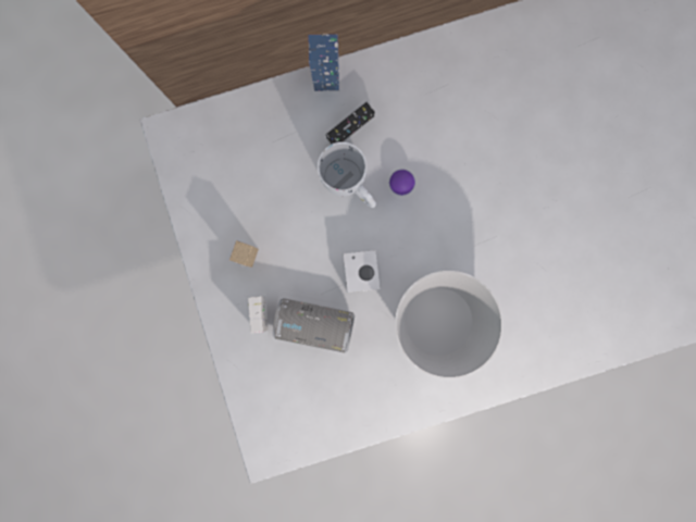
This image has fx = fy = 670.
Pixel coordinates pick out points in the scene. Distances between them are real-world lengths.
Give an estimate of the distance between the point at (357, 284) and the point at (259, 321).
roughly 0.163 m
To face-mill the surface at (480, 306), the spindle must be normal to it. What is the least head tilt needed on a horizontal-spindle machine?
roughly 12°
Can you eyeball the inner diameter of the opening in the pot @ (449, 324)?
roughly 0.154 m
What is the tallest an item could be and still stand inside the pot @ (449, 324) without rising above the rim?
roughly 0.115 m
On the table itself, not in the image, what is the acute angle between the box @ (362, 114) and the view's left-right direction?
roughly 39°
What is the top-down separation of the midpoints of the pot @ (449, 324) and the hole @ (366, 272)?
roughly 0.143 m
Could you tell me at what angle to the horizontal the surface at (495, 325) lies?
roughly 80°
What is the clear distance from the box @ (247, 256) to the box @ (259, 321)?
roughly 0.049 m
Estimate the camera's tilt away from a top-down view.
roughly 3°
